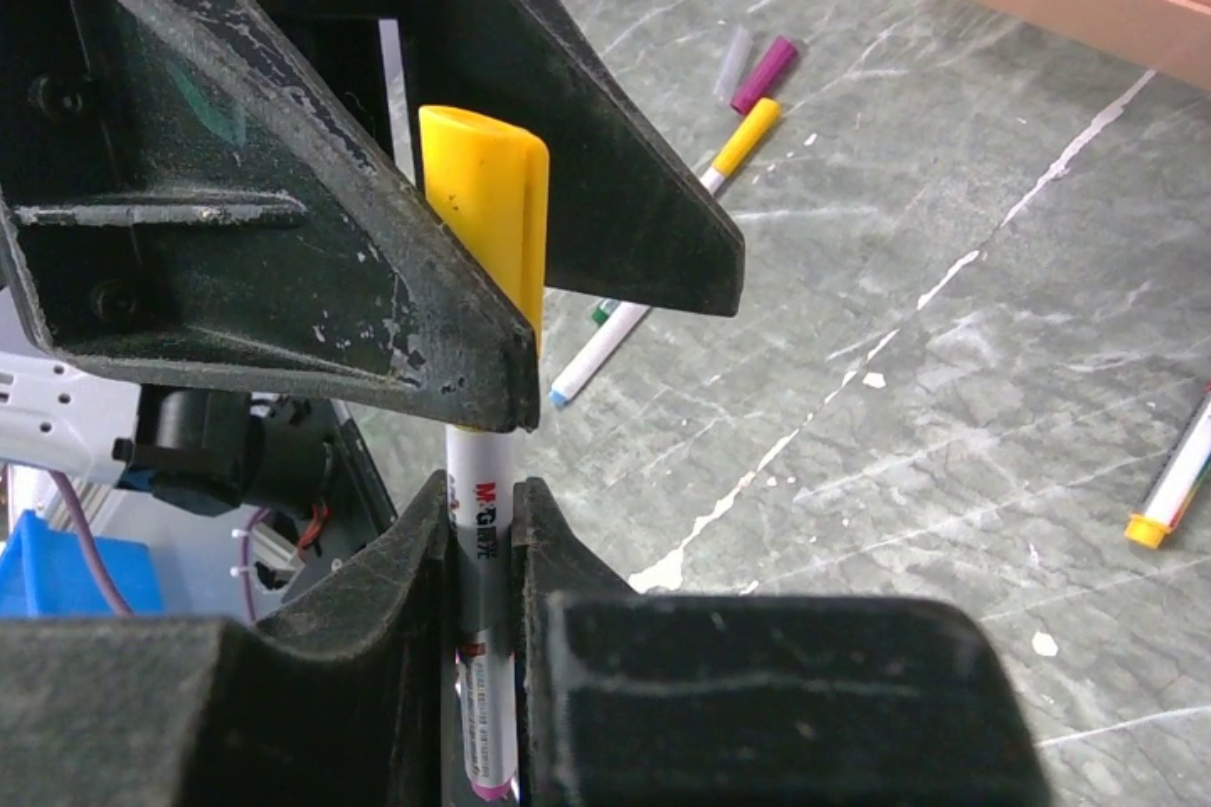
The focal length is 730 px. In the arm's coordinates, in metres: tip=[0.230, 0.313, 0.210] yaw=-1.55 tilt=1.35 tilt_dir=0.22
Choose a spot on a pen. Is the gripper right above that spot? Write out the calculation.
Pen: pixel (481, 158)
Where the gripper would land: (494, 491)
Error right in the picture ≈ 0.047 m
Error up in the picture ≈ 0.022 m
Picture right, in the arm's axes = (cos(yaw), sin(yaw)) = (cos(-1.55), sin(-1.55)) = (0.021, -1.000)
Picture up, in the arm's axes = (-sin(yaw), cos(yaw)) = (1.000, 0.021)
Move = error right × picture right + error up × picture up = 0.047 × (0.021, -1.000) + 0.022 × (1.000, 0.021) = (0.023, -0.047) m
Goal = tip + move = (0.230, 0.313) + (0.023, -0.047) = (0.253, 0.266) m
Distance to move = √(0.023² + (-0.047)²) = 0.052 m
Lined up (within 0.02 m)? 0.052 ≥ 0.02, so no
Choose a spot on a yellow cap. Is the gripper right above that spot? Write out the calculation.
Yellow cap: pixel (764, 113)
Where the gripper would land: (494, 491)
Error right in the picture ≈ 0.009 m
Error up in the picture ≈ 0.234 m
Picture right, in the arm's axes = (cos(yaw), sin(yaw)) = (cos(-1.55), sin(-1.55)) = (0.021, -1.000)
Picture up, in the arm's axes = (-sin(yaw), cos(yaw)) = (1.000, 0.021)
Move = error right × picture right + error up × picture up = 0.009 × (0.021, -1.000) + 0.234 × (1.000, 0.021) = (0.234, -0.004) m
Goal = tip + move = (0.230, 0.313) + (0.234, -0.004) = (0.464, 0.309) m
Distance to move = √(0.234² + (-0.004)²) = 0.234 m
Lined up (within 0.02 m)? 0.234 ≥ 0.02, so no
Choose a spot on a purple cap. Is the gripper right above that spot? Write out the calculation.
Purple cap: pixel (779, 54)
Where the gripper would land: (494, 491)
Error right in the picture ≈ 0.021 m
Error up in the picture ≈ 0.263 m
Picture right, in the arm's axes = (cos(yaw), sin(yaw)) = (cos(-1.55), sin(-1.55)) = (0.021, -1.000)
Picture up, in the arm's axes = (-sin(yaw), cos(yaw)) = (1.000, 0.021)
Move = error right × picture right + error up × picture up = 0.021 × (0.021, -1.000) + 0.263 × (1.000, 0.021) = (0.263, -0.015) m
Goal = tip + move = (0.230, 0.313) + (0.263, -0.015) = (0.493, 0.298) m
Distance to move = √(0.263² + (-0.015)²) = 0.263 m
Lined up (within 0.02 m)? 0.263 ≥ 0.02, so no
